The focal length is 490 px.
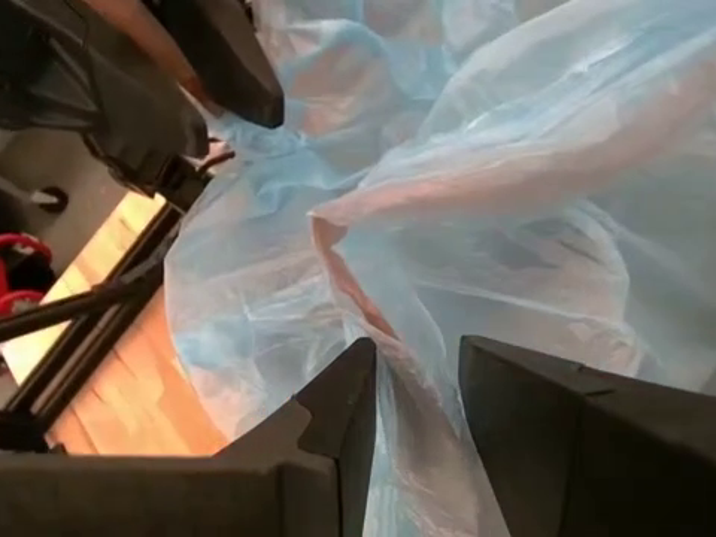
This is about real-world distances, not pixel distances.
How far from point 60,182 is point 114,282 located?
2.106m

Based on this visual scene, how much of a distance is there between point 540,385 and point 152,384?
0.579 meters

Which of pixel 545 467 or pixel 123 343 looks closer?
pixel 545 467

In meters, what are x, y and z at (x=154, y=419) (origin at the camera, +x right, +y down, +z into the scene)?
(-0.230, 0.172, 0.548)

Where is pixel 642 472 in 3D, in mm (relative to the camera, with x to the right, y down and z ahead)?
(31, 22, 52)

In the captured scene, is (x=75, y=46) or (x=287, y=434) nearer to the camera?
(x=287, y=434)

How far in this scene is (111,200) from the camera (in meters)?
2.105

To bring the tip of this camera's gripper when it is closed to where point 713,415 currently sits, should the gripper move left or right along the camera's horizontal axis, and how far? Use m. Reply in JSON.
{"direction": "right", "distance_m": 0.027}

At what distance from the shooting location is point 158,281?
62.1 centimetres

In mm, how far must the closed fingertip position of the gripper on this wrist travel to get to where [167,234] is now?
596

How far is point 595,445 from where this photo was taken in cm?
6.0

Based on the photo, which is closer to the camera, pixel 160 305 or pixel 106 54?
pixel 106 54

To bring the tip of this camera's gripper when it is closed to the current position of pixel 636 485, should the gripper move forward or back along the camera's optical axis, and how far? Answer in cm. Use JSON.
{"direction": "back", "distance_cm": 6.8}

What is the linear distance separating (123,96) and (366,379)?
0.102 m

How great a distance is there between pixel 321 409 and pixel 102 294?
590 mm

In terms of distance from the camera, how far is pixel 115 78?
126 millimetres

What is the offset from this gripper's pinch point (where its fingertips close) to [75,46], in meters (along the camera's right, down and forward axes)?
(-0.087, -0.077, 0.017)

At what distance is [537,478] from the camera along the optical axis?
0.062m

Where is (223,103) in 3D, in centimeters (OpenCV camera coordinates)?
(-3.9, -4.8, 14.1)

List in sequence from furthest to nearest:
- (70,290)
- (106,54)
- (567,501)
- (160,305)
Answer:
(70,290) → (160,305) → (106,54) → (567,501)

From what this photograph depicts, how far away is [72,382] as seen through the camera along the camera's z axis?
24.14 inches

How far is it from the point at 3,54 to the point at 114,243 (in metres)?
0.616

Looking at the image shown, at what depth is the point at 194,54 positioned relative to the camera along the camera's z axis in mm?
141

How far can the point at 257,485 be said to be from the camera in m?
0.039

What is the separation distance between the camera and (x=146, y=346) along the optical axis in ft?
1.959

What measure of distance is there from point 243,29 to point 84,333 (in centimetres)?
61.1

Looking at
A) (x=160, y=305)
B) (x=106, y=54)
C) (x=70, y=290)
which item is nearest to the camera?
(x=106, y=54)
